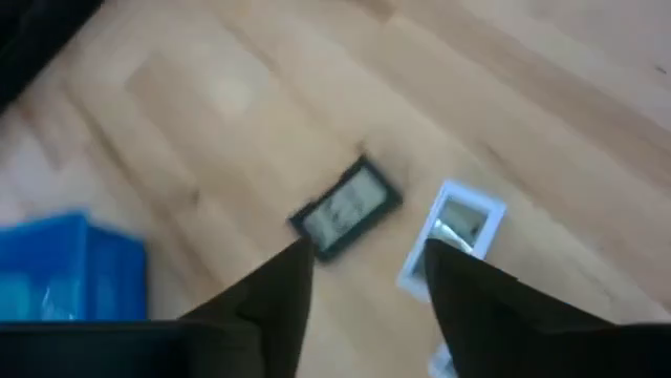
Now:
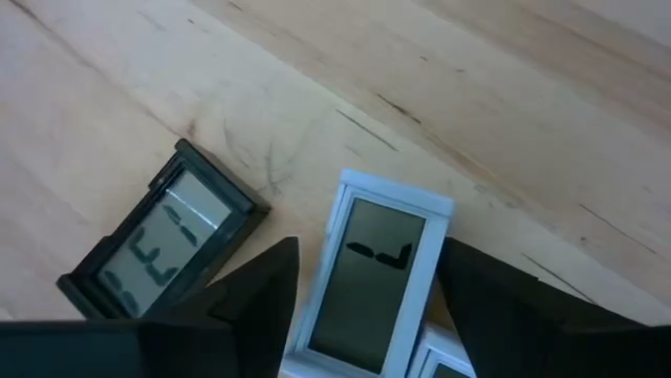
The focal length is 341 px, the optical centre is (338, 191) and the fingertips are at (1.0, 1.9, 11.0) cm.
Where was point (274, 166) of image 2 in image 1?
[409, 173]
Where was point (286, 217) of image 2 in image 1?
[411, 204]
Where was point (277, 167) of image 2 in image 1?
[411, 174]
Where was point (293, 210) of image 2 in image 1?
[415, 200]
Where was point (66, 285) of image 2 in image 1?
[288, 223]
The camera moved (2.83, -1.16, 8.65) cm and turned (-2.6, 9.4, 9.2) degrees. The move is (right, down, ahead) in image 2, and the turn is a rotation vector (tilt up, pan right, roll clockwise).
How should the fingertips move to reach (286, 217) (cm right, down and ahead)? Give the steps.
Match in image 1: (411, 204)
Lens distortion: small
Without the rotation = (411, 204) rotated by (2.6, -9.4, -9.2) degrees = (354, 181)
Parallax in x = 354 - 286 = 68 px
Pixels from centre = 354 - 338 = 16 px
Depth = (focal length * move right - pixels from centre * move ahead) / parallax = (341 * 2.83 - 16 * 8.65) / 68 = (965.03 - 138.4) / 68 = 826.63 / 68 = 12.2 cm
Right of the camera = (x - centre x) * depth / focal length = (286 - 338) * 12.2 / 341 = -1.9 cm
Down from the camera = (y - centre y) * depth / focal length = (217 - 191) * 12.2 / 341 = 0.9 cm
From the fingertips = (right, down, depth) - fingertips = (-1.9, 0.9, 12.2) - (1.0, 1.9, 11.0) = (-2.9, -1.0, 1.2) cm
Between the fingers? maybe
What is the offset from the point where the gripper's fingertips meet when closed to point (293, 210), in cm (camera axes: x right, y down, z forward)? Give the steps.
Match in image 1: (415, 200)
Lens distortion: small
Without the rotation = (415, 200) rotated by (2.6, -9.4, -9.2) degrees = (357, 177)
Parallax in x = 357 - 293 = 64 px
Pixels from centre = 357 - 338 = 19 px
Depth = (focal length * move right - pixels from centre * move ahead) / parallax = (341 * 2.83 - 19 * 8.65) / 64 = (965.03 - 164.35) / 64 = 800.68 / 64 = 12.5 cm
Right of the camera = (x - centre x) * depth / focal length = (293 - 338) * 12.5 / 341 = -1.6 cm
Down from the camera = (y - centre y) * depth / focal length = (210 - 191) * 12.5 / 341 = 0.7 cm
From the fingertips = (right, down, depth) - fingertips = (-1.6, 0.7, 12.5) - (1.0, 1.9, 11.0) = (-2.6, -1.2, 1.5) cm
Between the fingers? no
